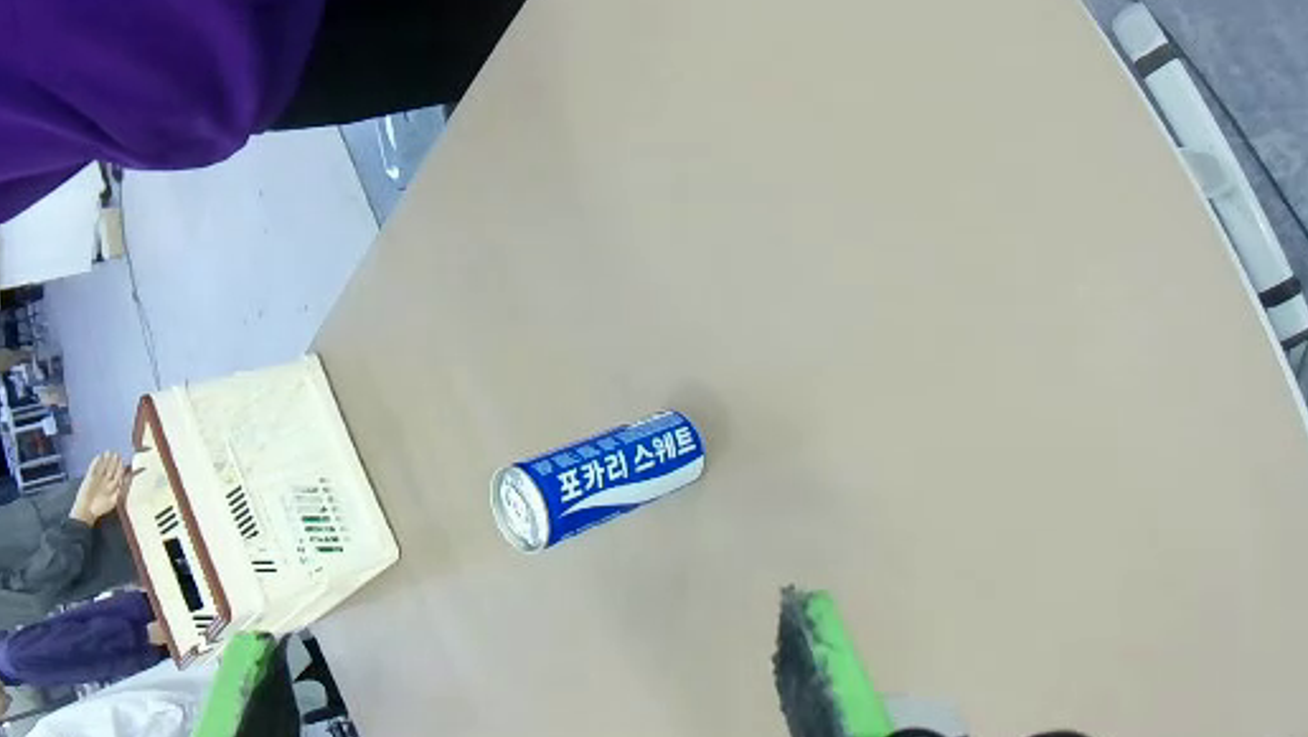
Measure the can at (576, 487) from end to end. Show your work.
Physical span ~ 14.0 cm
Edge pixels: (497, 519), (702, 437)
Span in pixels = sqrt((702 - 497)**2 + (519 - 437)**2) = 221 px
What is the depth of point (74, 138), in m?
0.639
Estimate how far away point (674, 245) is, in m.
0.560
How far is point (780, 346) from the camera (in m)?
0.514
